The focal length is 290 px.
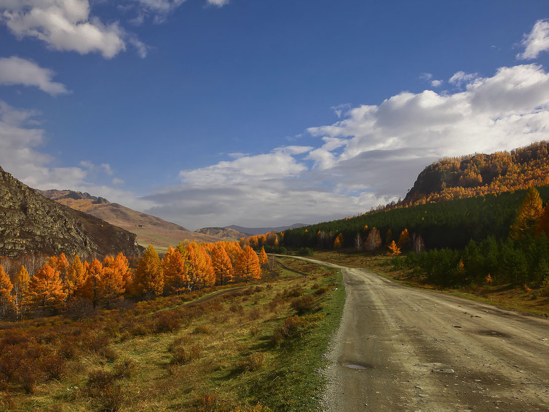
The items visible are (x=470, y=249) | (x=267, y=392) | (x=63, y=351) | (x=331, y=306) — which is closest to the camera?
(x=267, y=392)

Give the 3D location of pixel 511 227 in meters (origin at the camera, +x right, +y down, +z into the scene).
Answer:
(54.65, 5.18, 76.66)

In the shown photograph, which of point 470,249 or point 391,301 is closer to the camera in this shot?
point 391,301

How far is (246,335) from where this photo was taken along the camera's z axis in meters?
21.9

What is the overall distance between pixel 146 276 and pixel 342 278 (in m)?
44.7

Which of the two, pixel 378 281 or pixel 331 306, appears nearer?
pixel 331 306

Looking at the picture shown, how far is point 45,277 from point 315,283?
61421 mm

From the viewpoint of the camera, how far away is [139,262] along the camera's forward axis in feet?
229

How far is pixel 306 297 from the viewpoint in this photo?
3334cm

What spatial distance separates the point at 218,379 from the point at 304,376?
4.67 m

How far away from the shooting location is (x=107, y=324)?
29.0 metres

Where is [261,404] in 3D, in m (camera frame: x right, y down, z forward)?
(-0.52, 6.60, 9.62)

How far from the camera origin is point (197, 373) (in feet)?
48.2

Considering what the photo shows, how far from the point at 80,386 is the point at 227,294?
39859 mm

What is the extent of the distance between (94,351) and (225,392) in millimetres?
13127

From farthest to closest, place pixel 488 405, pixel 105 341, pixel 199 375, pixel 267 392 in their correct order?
pixel 105 341
pixel 199 375
pixel 267 392
pixel 488 405

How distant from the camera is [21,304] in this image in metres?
60.9

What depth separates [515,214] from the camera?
290 feet

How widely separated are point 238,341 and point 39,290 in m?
65.6

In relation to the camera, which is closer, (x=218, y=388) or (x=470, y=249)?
(x=218, y=388)

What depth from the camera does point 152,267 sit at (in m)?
66.6

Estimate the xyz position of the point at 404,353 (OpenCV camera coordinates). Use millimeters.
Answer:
(5548, 6536, 13672)

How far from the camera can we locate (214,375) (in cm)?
1395
